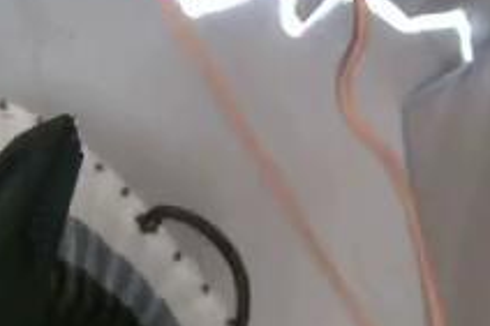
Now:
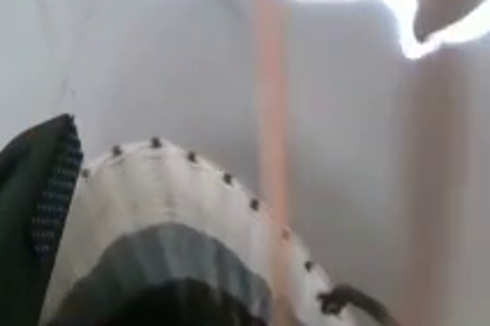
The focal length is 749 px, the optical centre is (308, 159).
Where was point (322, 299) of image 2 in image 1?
[140, 220]
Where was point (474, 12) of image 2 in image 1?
out of view
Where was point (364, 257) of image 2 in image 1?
[166, 204]
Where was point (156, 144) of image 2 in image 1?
out of view
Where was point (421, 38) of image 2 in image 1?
out of view
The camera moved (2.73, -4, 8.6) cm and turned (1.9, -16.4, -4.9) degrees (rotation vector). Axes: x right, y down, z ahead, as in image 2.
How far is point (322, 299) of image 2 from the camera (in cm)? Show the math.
Match in image 1: (140, 220)
Lens distortion: small
Without the rotation = (140, 220) rotated by (-1.9, 16.4, 4.9) degrees = (351, 238)
Parallax in y = 238 - 299 = -61 px
Pixels from centre = 238 - 159 = 79 px
Depth = (focal length × move down - pixels from centre × move ahead) / parallax = (749 × (-4) - 79 × 8.6) / (-61) = (-2996 - 679.4) / (-61) = -3675.4 / (-61) = 60.3 cm
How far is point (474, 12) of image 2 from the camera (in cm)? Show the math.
Match in image 1: out of view, so can't triangulate
Depth by eye ≈ 121.5 cm
